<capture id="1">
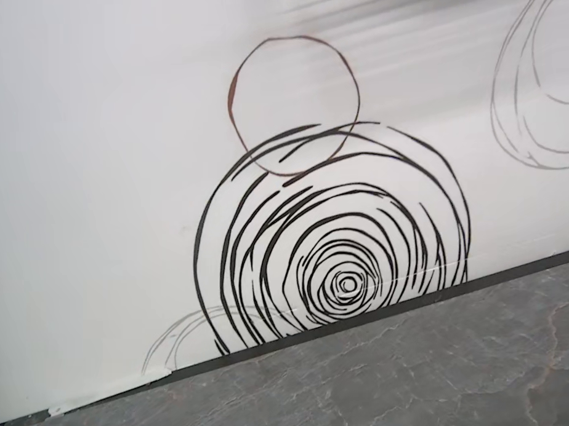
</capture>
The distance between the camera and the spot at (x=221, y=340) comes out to 18 in.
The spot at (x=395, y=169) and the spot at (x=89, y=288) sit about 13 in from each other.
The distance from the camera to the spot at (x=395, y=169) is 17 in.
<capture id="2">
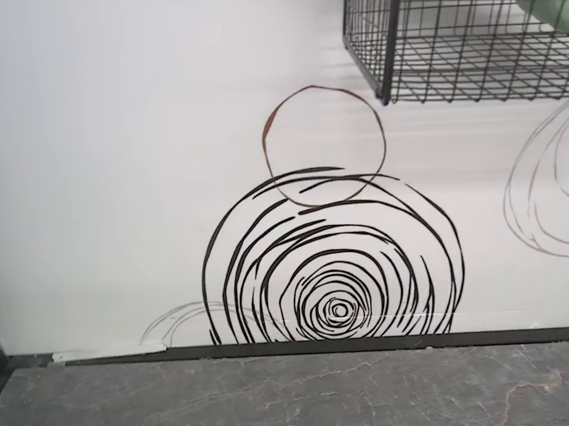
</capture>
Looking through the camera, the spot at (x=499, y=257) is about 19 in away.
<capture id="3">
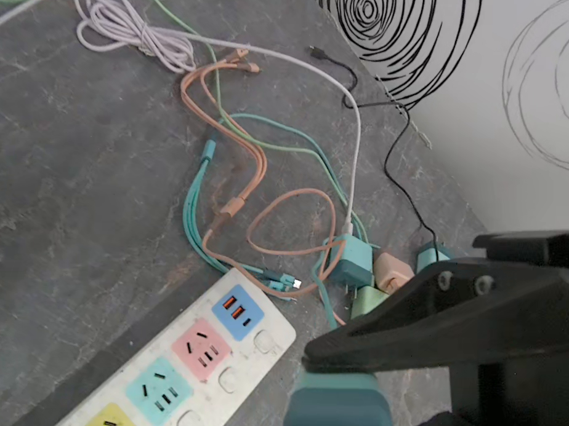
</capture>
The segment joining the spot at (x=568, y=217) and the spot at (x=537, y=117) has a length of 6 in.
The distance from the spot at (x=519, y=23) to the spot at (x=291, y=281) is 17 in.
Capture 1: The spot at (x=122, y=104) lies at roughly 15 in from the camera.
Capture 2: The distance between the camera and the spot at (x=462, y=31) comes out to 15 in.
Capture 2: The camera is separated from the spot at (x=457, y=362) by 17 in.
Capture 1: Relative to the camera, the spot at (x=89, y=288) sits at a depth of 17 in.
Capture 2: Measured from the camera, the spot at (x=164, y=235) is 18 in away.
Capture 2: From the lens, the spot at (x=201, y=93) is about 16 in away.
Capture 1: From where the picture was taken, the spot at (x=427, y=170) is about 17 in away.
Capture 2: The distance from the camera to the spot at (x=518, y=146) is 17 in.
